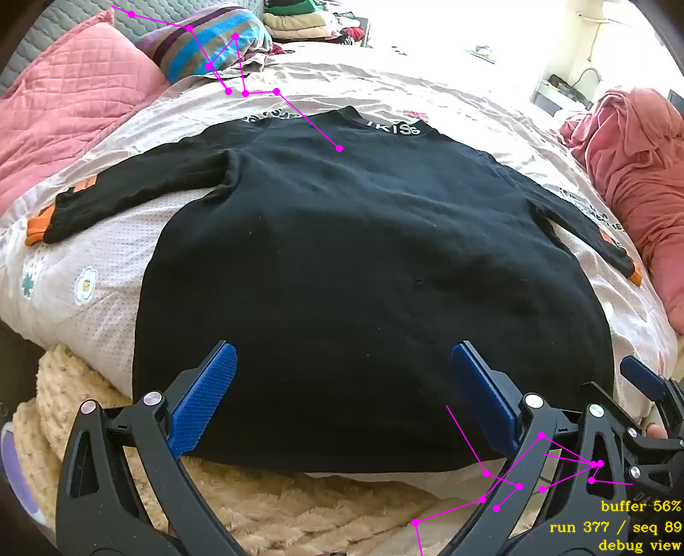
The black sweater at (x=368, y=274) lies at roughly seventeen centimetres from the camera.
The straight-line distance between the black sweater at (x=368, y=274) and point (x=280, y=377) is nine centimetres.
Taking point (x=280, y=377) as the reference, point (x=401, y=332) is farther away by two centimetres.
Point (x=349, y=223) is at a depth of nineteen centimetres.
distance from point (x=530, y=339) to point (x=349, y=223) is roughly seventeen centimetres
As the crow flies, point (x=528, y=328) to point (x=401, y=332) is eleven centimetres.
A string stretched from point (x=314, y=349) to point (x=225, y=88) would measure fifty-seven centimetres.
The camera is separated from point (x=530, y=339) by sixteen centimetres.
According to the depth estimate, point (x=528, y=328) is seventeen centimetres from the camera.
